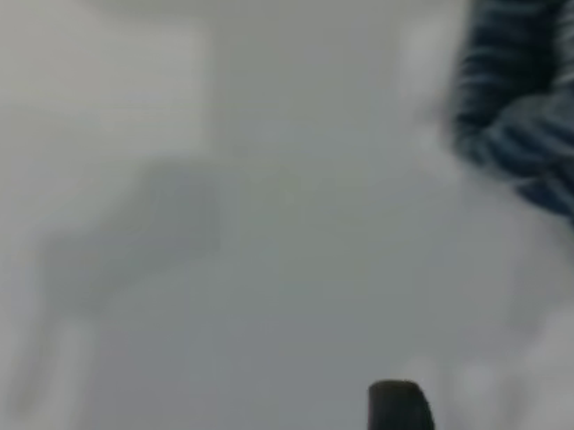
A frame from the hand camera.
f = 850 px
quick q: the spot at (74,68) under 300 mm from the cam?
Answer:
yep
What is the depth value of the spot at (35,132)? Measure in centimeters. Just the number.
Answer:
21.9
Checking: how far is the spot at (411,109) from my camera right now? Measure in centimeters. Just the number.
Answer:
22.0
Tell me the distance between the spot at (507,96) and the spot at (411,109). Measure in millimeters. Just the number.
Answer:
25
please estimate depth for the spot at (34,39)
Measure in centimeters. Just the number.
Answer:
21.7
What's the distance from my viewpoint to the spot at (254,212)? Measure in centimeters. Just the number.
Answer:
22.3
